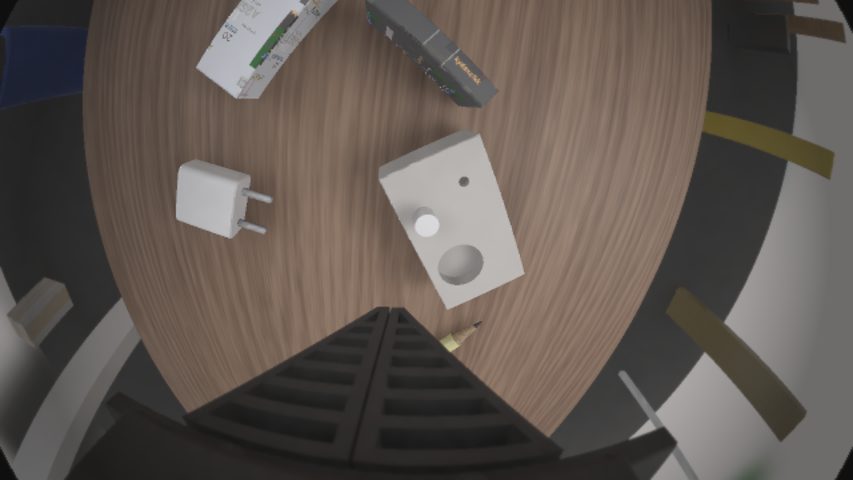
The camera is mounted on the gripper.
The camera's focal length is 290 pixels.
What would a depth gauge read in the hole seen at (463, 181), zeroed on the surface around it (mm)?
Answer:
4
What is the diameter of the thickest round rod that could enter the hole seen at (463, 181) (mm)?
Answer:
5
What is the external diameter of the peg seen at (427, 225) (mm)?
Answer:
11
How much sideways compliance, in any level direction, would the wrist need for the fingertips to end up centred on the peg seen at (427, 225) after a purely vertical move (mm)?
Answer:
27
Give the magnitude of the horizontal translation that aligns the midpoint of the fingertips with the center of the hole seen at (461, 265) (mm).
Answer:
40
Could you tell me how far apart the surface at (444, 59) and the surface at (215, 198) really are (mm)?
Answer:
129
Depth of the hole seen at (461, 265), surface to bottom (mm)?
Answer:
8
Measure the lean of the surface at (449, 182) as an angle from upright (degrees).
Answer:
90
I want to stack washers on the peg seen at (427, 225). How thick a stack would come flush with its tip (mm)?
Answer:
10
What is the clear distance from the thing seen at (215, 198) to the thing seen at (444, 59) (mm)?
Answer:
100
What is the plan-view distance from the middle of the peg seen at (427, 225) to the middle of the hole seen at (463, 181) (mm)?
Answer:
25
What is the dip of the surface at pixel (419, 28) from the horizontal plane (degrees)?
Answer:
0
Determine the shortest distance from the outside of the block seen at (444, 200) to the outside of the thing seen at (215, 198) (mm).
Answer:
59
